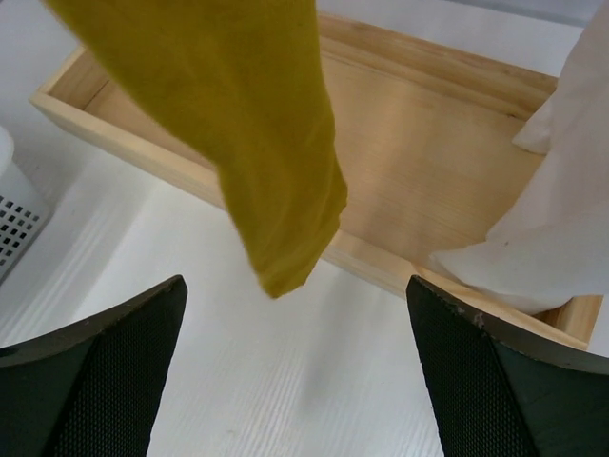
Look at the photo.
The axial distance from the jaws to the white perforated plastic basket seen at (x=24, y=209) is 16.8 centimetres.
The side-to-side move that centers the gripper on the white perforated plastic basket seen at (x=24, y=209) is 26.9 centimetres to the left.
